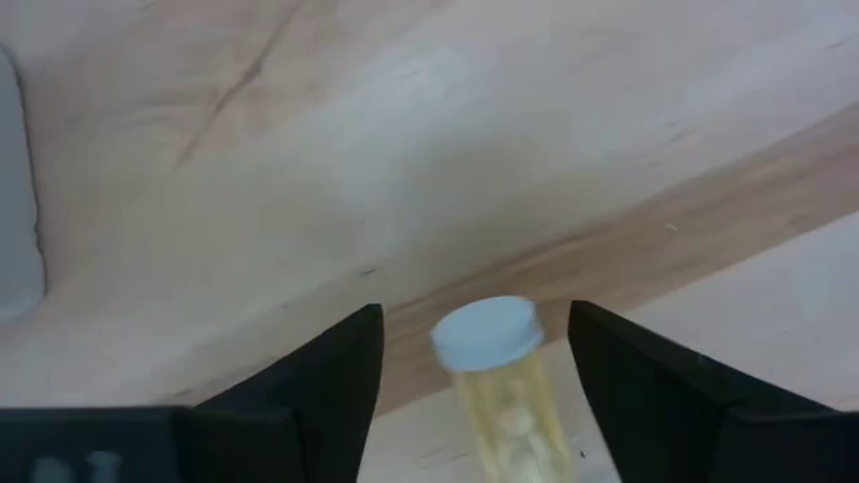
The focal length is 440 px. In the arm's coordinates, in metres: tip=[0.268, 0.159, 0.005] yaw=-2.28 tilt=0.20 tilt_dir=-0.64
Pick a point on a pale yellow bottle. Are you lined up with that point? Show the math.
Pale yellow bottle: pixel (487, 336)
Where the gripper would land: (471, 310)
Offset right in the image ≈ 0.005 m
Offset up in the image ≈ -0.005 m
Image right, in the arm's axes = (cos(yaw), sin(yaw)) = (cos(-2.28), sin(-2.28)) = (-0.651, -0.759)
Image up, in the arm's axes = (-sin(yaw), cos(yaw)) = (0.759, -0.651)
Move = offset right × image right + offset up × image up = 0.005 × (-0.651, -0.759) + (-0.005) × (0.759, -0.651) = (-0.007, -0.001) m
Goal = tip + move = (0.268, 0.159) + (-0.007, -0.001) = (0.261, 0.158) m
Distance to move = √((-0.007)² + (-0.001)²) = 0.007 m
Lined up (within 0.02 m)? 0.007 < 0.02, so yes
